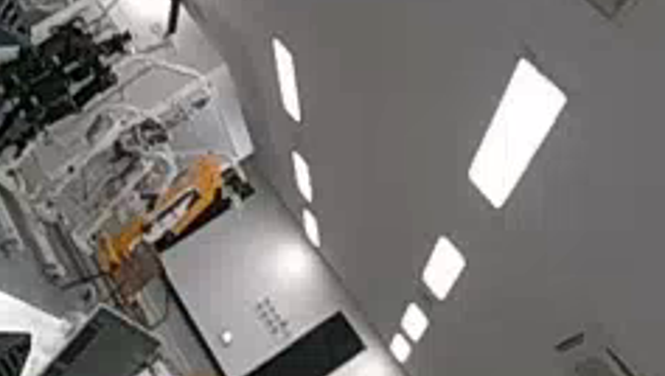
### Is the surface at (91, 79) less than 8 m out from the lens?
yes

### Is the surface at (450, 12) less than 7 m out from the lens?
yes

### How far into the scene is the surface at (604, 65), counting from the camera?
2.43 m

### how far away is the surface at (528, 68) from the camera in this shot
2.70 m

### At what distance from the camera does the surface at (206, 9) appear?
6.97 m

